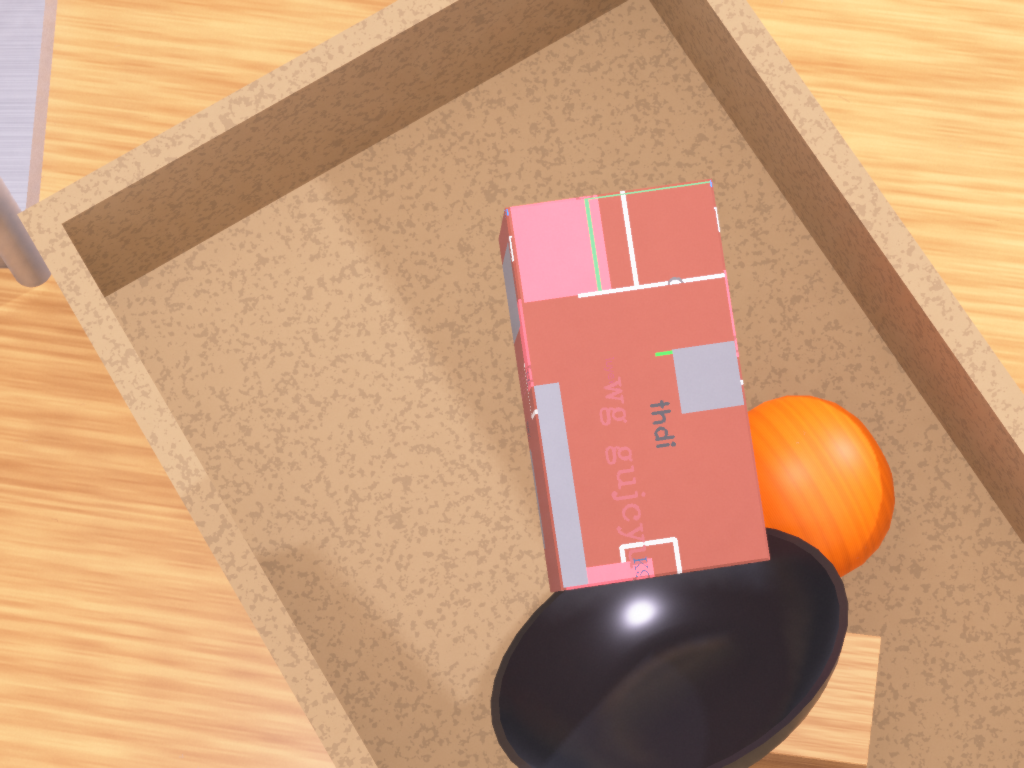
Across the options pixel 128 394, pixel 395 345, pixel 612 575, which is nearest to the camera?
pixel 612 575

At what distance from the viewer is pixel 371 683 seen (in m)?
1.013

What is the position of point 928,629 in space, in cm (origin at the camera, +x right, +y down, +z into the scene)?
(14.7, 8.6, 100.5)

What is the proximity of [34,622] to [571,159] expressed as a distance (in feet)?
0.862

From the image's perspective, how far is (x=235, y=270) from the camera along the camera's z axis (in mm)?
1070

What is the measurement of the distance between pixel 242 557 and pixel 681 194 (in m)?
0.194

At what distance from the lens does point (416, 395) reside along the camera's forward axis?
1048 millimetres

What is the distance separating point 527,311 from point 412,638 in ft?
0.561

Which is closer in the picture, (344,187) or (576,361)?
(576,361)

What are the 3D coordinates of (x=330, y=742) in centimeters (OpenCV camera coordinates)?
(-5.9, 11.7, 93.4)

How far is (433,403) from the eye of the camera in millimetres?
1047

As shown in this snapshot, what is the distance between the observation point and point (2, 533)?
41.17 inches

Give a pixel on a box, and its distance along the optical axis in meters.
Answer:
[631,385], 0.896 meters

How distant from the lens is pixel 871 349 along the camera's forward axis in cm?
104.1

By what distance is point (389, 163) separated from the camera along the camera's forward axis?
1080mm

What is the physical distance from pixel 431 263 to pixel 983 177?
208 mm

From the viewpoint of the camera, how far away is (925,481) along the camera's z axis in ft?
3.355

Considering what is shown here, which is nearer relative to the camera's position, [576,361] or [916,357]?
[576,361]
